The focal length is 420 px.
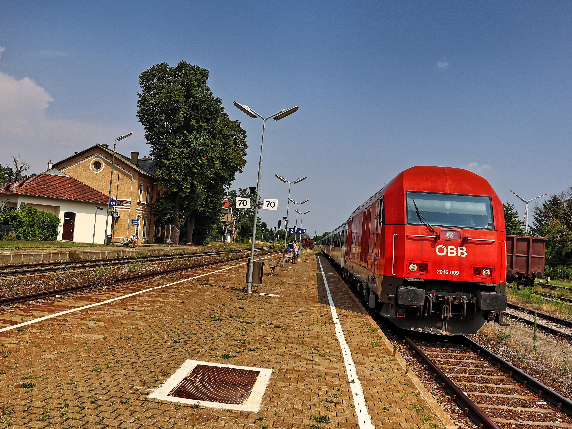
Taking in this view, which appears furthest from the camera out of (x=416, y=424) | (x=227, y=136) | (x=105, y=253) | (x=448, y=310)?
(x=227, y=136)

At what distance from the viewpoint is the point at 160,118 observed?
37962 mm

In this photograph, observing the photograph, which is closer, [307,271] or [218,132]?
[307,271]

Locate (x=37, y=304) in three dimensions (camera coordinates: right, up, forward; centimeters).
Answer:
(-516, -187, 875)

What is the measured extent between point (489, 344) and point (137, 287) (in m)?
9.49

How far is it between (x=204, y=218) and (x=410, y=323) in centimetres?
3958

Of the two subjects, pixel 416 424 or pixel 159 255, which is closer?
pixel 416 424

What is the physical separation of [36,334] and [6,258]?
44.3 feet

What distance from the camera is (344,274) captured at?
21.1 metres

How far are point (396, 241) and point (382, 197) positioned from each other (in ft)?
4.64

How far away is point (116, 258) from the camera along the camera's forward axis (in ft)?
73.3

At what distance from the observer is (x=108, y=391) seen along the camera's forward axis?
4.40 meters

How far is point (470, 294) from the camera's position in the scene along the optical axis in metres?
8.12

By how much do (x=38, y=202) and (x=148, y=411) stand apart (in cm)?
3502

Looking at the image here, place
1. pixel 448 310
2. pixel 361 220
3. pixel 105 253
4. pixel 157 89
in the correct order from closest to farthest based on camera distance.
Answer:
1. pixel 448 310
2. pixel 361 220
3. pixel 105 253
4. pixel 157 89

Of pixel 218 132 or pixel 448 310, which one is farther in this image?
pixel 218 132

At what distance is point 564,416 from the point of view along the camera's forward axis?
4.95 m

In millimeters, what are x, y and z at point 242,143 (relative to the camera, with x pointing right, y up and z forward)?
(-5140, 8372, 48930)

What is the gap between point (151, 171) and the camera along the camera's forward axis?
5072cm

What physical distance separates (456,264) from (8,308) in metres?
8.75

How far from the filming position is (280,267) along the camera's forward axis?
24.9 metres

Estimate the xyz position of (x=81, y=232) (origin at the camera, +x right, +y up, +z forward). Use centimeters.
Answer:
(-1745, -153, 3587)

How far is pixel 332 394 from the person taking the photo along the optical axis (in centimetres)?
482
